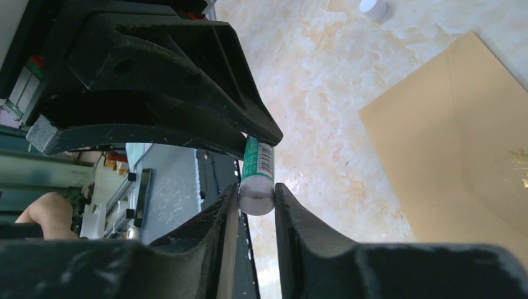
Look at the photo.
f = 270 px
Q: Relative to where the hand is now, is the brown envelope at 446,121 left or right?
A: Right
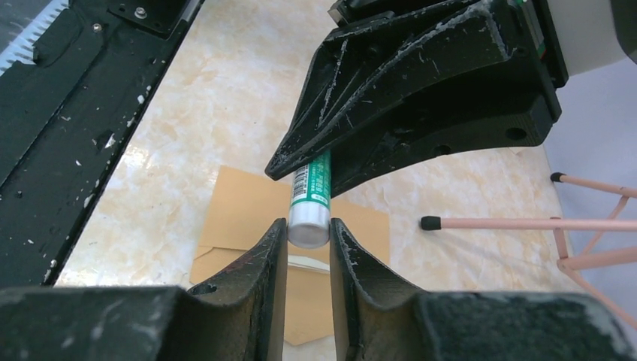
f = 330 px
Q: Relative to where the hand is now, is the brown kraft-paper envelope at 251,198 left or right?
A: Left
